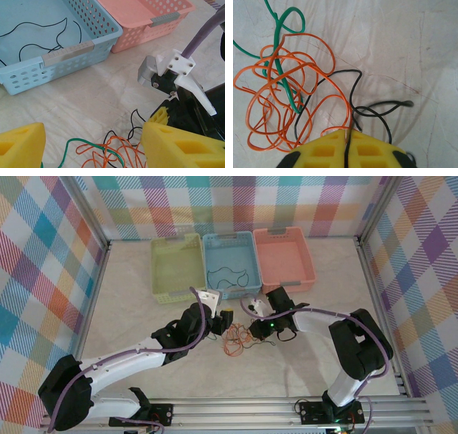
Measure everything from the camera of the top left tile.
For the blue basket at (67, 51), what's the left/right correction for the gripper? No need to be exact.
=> left 3 centimeters
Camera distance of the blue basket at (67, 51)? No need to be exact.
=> 24 centimeters
